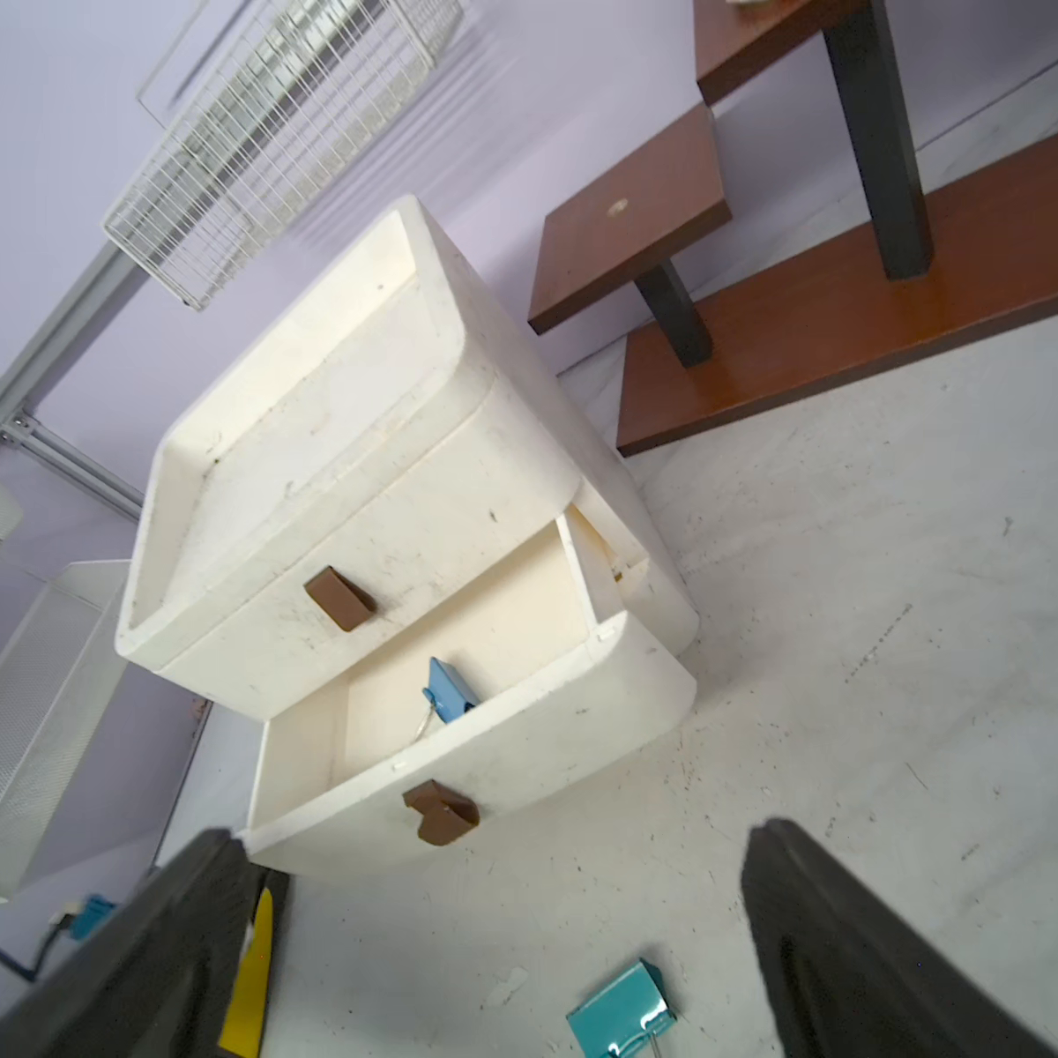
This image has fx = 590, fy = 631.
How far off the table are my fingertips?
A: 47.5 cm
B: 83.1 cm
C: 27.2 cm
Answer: C
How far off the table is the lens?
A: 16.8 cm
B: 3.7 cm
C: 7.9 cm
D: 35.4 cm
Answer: D
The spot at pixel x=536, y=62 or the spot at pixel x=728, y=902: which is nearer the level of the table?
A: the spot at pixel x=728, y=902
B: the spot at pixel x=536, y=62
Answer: A
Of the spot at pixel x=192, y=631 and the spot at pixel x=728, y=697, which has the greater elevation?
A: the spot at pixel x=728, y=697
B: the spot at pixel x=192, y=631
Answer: B
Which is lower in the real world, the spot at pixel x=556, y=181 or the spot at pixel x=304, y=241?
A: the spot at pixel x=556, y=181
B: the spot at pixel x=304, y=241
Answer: A
